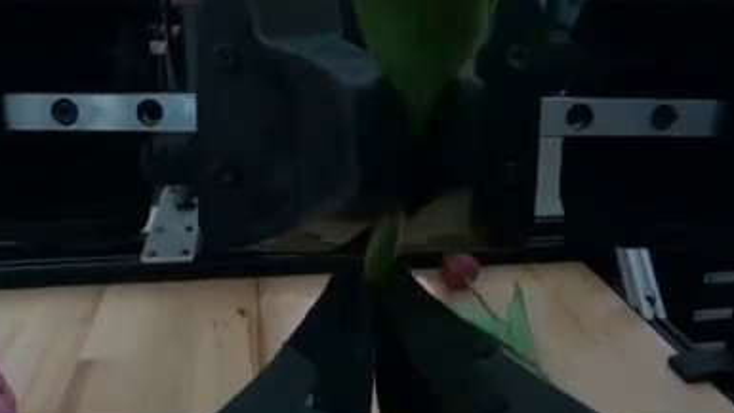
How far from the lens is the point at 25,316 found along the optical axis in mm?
518

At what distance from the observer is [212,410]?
0.426 metres

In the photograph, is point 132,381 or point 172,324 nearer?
point 132,381

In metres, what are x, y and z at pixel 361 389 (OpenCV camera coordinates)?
(-0.001, 0.019, 0.065)

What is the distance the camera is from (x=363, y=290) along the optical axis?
3.79 inches

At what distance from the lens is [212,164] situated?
5.01 inches

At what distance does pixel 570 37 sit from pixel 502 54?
0.033 m

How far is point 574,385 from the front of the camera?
1.550 ft

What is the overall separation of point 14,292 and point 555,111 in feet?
1.830

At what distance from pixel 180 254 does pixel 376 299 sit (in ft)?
1.749

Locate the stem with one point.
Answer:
[380,250]

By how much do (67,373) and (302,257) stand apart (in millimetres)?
234

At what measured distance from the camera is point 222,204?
12.8 centimetres

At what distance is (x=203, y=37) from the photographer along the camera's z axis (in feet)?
0.405

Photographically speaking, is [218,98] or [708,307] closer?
[218,98]

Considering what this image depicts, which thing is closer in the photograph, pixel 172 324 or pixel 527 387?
pixel 527 387

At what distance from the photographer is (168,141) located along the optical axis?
151 millimetres

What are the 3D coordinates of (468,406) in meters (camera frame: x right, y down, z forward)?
(0.010, 0.020, 0.063)
